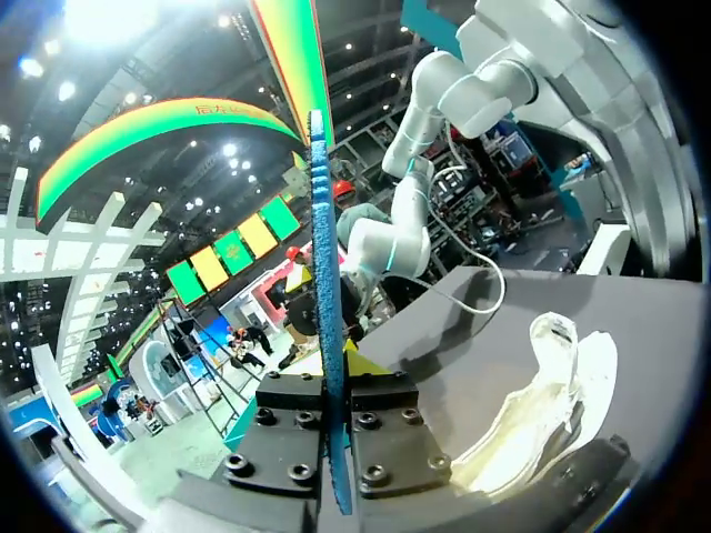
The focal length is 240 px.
Measured in 3D, the distance from pixel column 154, row 250 to the insole @ column 323, row 254 is 7.55 m.
Given the insole @ column 323, row 254 and pixel column 191, row 293, the farther one from the lens is pixel column 191, row 293.
As for pixel column 154, row 250 and pixel column 337, row 152, the farther away is pixel column 154, row 250.
In terms of distance to the camera, between pixel column 344, row 141 and pixel column 462, row 284 the larger belongs to pixel column 344, row 141.
Looking at pixel column 190, row 140 and pixel column 468, row 156, the one further back is pixel column 190, row 140.
Straight-line distance, pixel column 462, row 284 to pixel column 191, row 293: 7.65 m.
The distance from pixel column 468, row 156 to pixel column 337, row 152 is 1.53 m.
